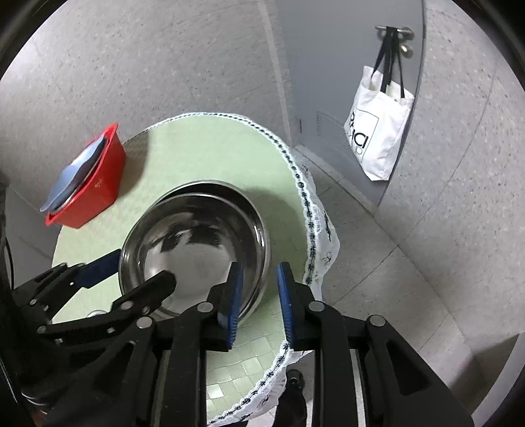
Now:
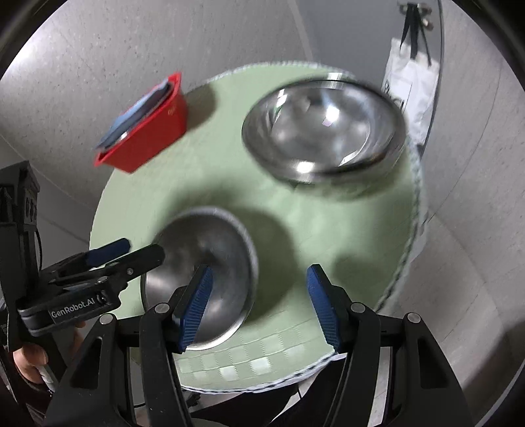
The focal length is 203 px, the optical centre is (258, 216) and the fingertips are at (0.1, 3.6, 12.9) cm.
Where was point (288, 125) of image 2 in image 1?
[159, 257]
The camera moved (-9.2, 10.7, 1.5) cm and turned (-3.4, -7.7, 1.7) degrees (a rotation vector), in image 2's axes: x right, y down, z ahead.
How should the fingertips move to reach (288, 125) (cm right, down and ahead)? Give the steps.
Same point in image 1: (159, 257)
Lens distortion: too large to triangulate
Estimated depth ≈ 16.4 cm
Right of the camera ≈ 2.6 cm
Down from the camera ≈ -7.9 cm
From the fingertips = (right, down, depth) − fingertips = (2.6, -7.9, 16.4) − (0.1, 3.6, 12.9) = (2.5, -11.5, 3.5) cm
Would closing now pinch that exact spot? no
